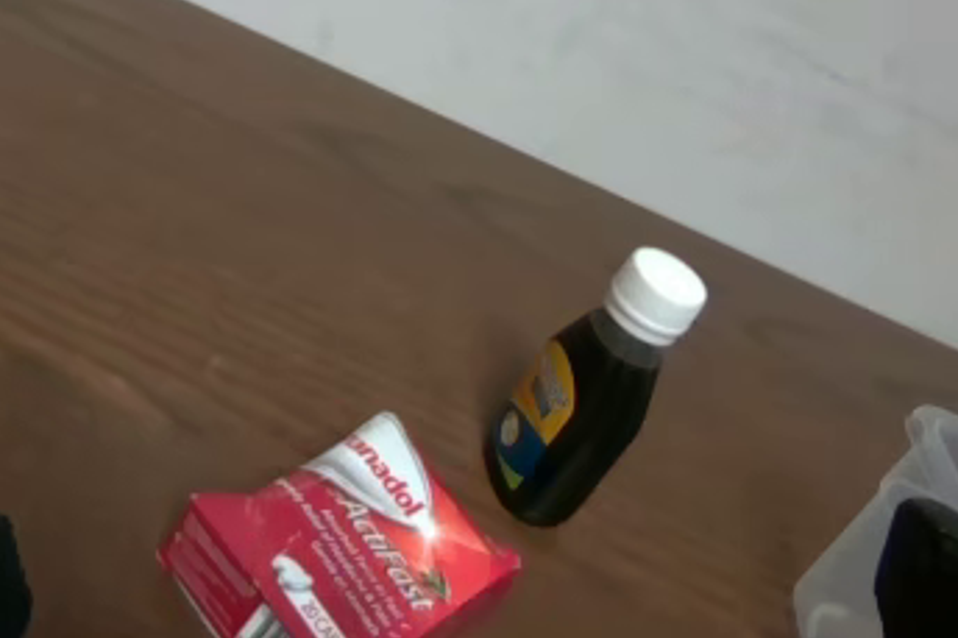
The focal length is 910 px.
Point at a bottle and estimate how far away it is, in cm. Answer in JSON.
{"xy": [569, 422], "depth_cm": 32.4}
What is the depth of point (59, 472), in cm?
28.2
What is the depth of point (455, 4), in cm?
57.9
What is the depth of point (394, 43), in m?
0.597
